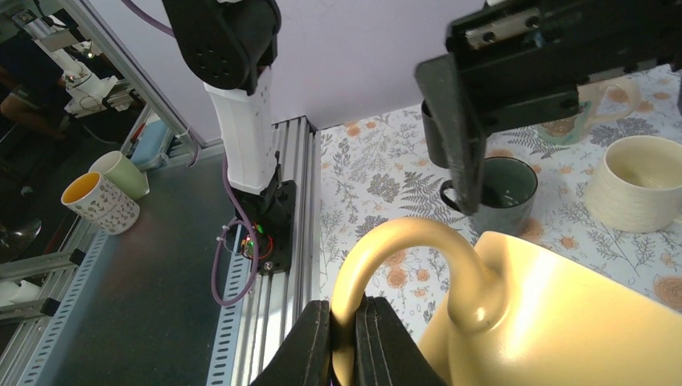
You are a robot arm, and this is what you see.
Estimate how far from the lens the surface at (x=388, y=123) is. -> 0.730 meters
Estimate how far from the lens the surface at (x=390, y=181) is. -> 0.629 meters
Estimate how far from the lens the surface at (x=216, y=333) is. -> 0.540 meters
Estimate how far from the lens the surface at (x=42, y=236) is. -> 2.417 meters
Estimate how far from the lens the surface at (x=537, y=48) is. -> 0.173 meters
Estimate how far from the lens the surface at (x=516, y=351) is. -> 0.080 meters
